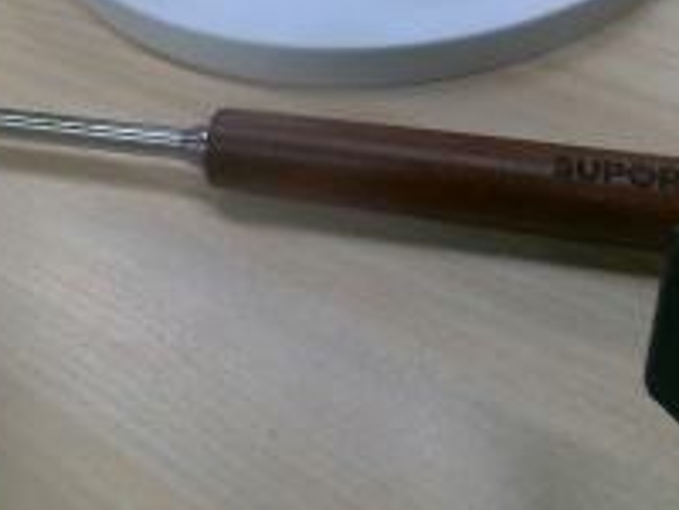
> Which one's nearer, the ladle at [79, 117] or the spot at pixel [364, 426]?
The spot at pixel [364, 426]
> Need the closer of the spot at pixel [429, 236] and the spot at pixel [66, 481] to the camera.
The spot at pixel [66, 481]
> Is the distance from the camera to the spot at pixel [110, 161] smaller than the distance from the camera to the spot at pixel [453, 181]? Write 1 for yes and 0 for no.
0
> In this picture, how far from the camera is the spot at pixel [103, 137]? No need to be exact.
6 inches
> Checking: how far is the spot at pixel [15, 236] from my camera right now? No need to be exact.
6 inches
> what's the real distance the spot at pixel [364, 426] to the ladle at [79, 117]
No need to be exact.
4 inches
